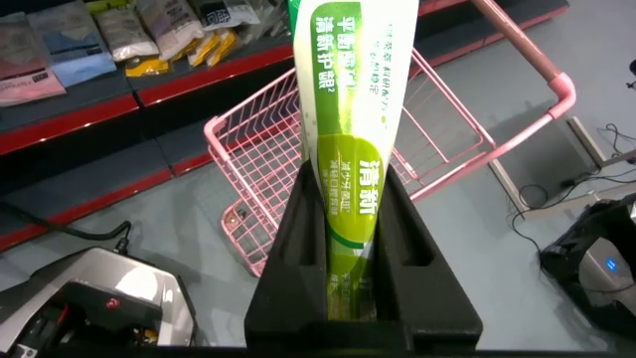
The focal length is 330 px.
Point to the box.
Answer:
(351, 89)

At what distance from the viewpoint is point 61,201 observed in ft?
3.54

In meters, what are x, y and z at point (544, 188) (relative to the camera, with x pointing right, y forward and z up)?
(1.205, 1.664, -0.041)

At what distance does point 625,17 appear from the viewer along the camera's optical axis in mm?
2346

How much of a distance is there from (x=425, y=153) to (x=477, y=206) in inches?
13.65

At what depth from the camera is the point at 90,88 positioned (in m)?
0.79

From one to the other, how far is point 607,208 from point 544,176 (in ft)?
0.97

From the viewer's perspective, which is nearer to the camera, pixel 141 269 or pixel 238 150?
pixel 141 269

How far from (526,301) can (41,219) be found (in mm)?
1878

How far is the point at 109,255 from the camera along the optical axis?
2.986ft

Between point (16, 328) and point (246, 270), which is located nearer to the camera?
point (16, 328)

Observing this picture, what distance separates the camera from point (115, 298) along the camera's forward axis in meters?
0.88

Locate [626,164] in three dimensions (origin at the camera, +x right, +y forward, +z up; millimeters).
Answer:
(1853, 1889, 94)

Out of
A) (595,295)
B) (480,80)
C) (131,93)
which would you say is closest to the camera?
(131,93)

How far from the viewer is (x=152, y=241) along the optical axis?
117.7 cm

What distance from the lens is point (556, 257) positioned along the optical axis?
4.612ft

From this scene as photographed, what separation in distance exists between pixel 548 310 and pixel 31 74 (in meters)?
1.98

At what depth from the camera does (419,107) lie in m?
1.72
